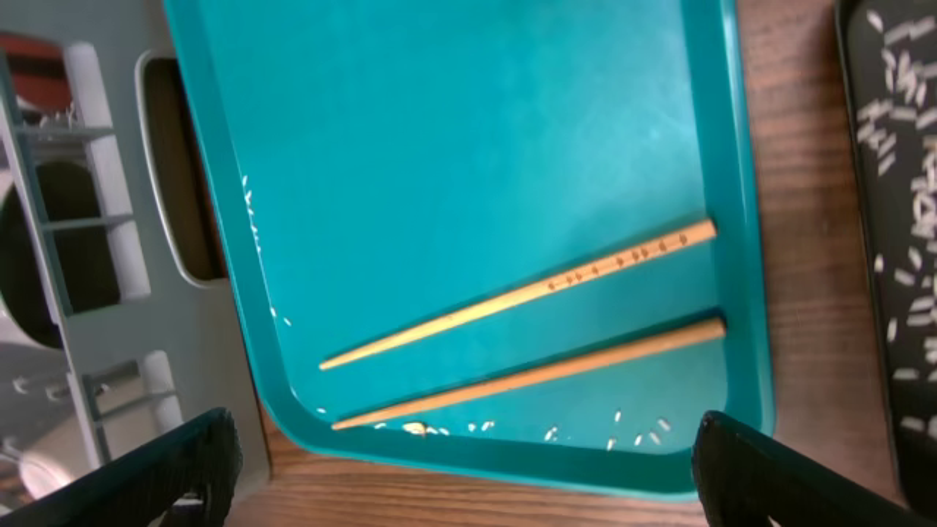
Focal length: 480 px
- The teal tray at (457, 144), left or right of the fingertips, and how much? Use m. Use a full sentence.
- The side-to-side move that centers the gripper on the teal tray is 0.004 m left.
- find the forward offset of the teal tray from the fingertips along the gripper's pointing direction
Use m. Use a full sentence.
- The forward offset of the teal tray from the gripper's fingertips along the gripper's pointing direction is 0.166 m.
- Report the teal tray's offset above or below the gripper's aim line in the gripper frame. Use m. Use a full sentence.
- The gripper's vertical error to the teal tray, expressed in its own frame, is 0.027 m up.
